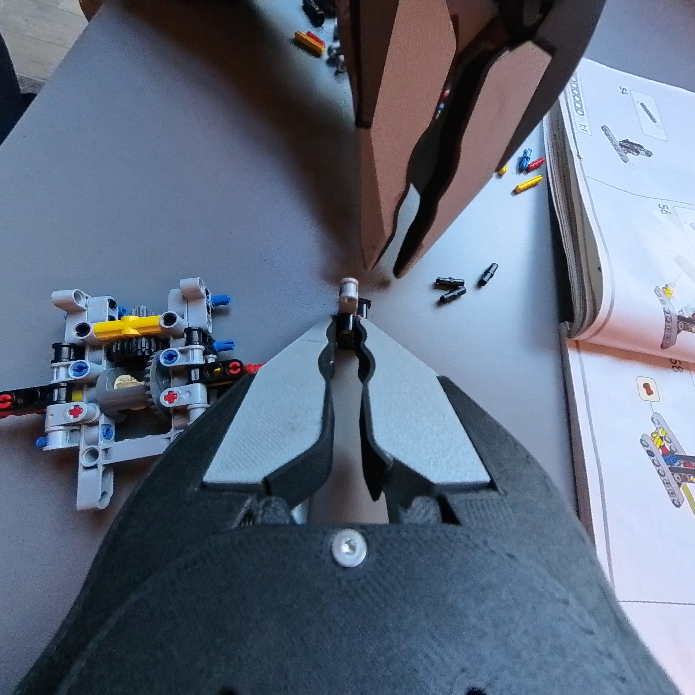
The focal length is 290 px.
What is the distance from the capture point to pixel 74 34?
1.037 meters

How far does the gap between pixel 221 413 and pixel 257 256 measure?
10.7 centimetres

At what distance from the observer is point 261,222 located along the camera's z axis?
168mm

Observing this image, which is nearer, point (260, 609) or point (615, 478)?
point (260, 609)

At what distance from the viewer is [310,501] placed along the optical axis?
5.21 inches

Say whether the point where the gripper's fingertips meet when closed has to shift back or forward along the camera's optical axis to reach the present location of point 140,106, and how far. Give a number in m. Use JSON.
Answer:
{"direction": "forward", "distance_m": 0.022}

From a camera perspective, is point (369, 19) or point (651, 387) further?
point (651, 387)

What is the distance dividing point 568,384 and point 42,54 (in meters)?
1.772

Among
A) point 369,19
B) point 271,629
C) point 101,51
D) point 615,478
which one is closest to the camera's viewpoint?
point 271,629

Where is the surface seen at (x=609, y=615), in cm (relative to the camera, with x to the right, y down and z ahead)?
(4.1, 4.2, 4.6)

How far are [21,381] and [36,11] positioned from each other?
180.4 centimetres

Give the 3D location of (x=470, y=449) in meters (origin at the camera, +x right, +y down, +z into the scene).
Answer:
(0.030, 0.025, 0.072)

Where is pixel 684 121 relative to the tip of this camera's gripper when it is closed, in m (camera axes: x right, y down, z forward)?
(0.281, -0.175, 0.090)

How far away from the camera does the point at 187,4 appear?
0.202 meters

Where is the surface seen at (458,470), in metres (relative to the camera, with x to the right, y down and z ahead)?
(0.025, 0.028, 0.067)

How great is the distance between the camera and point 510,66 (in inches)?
4.33

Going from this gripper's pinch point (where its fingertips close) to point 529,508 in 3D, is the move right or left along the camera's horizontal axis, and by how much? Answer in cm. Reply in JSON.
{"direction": "right", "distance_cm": 3.8}

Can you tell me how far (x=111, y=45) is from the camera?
0.601ft

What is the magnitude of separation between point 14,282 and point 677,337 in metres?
0.347

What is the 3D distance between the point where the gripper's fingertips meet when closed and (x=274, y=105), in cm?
15.7

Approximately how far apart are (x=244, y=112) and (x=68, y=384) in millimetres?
185

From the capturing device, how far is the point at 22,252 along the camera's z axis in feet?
0.468

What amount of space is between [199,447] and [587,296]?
0.204m

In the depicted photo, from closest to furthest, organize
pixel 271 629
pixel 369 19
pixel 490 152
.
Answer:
pixel 271 629
pixel 369 19
pixel 490 152

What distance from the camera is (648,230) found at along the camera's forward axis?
18.6 cm

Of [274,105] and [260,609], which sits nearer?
[260,609]

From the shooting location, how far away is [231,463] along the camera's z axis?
68 mm
